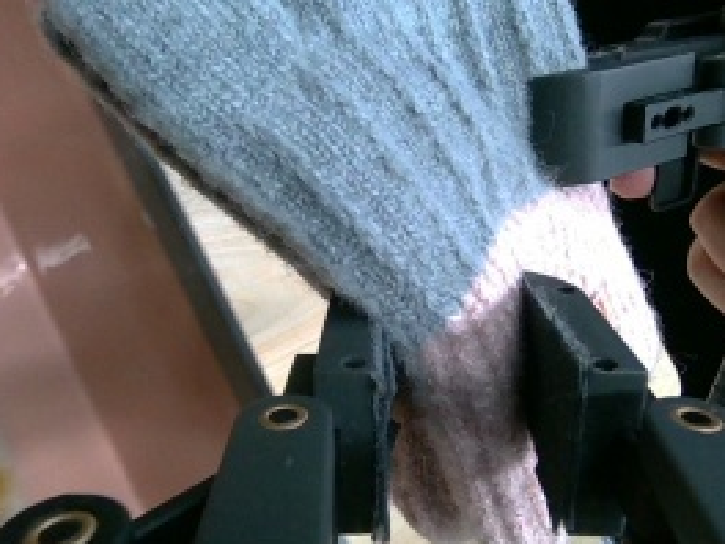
**Please give distance of pixel (193, 97) from pixel (185, 372).
Options: 12 cm | 7 cm**
12 cm

**How far would I have to move to get from pixel (275, 179) to pixel (265, 105) in a straight line, in cm? A rough figure will do.**
1 cm

**Say the depth of pixel (39, 443).
Options: 36 cm | 21 cm**
21 cm

**Compute the depth of pixel (265, 105) in camera coordinates.
Options: 9 cm | 5 cm**
9 cm

**What's the depth of pixel (259, 391) in this frame?
Options: 8 cm | 17 cm**
17 cm

**Is it the case that pixel (185, 372) lies farther from the camera than pixel (427, 515)?
Options: Yes | No**
Yes

**Checking: how far is pixel (193, 97) from my camera right now?
Options: 16 cm | 8 cm | 34 cm**
8 cm

**Any idea how far pixel (39, 443) is from pixel (259, 391)?
Options: 9 cm | 6 cm | 16 cm**
9 cm

